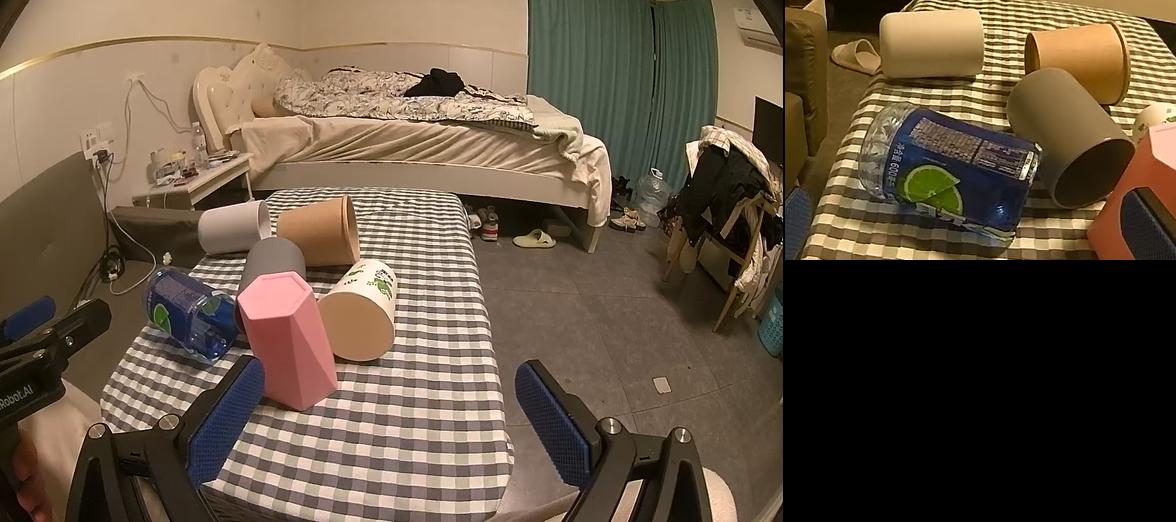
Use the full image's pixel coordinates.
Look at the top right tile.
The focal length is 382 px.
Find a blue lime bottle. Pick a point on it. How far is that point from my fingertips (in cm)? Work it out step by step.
Where the fingertips would meet: pixel (963, 180), depth: about 13.1 cm
Blue lime bottle: pixel (954, 171), depth: about 21.9 cm
Forward = object depth - fingertip depth = 21.9 - 13.1 = 8.8 cm
Right of the fingertips: about -0.5 cm
Down from the fingertips: about 1.8 cm
Distance = sqrt(forward^2 + right^2 + down^2) = sqrt(8.8^2 + (-0.5)^2 + 1.8^2) = 9.0 cm
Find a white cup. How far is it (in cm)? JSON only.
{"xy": [932, 44], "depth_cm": 36.7}
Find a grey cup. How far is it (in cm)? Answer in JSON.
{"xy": [1065, 134], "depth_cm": 25.0}
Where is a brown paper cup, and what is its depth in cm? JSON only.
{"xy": [1081, 57], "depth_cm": 33.2}
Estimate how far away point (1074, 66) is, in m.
0.33
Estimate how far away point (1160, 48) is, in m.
0.52
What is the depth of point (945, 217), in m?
0.23
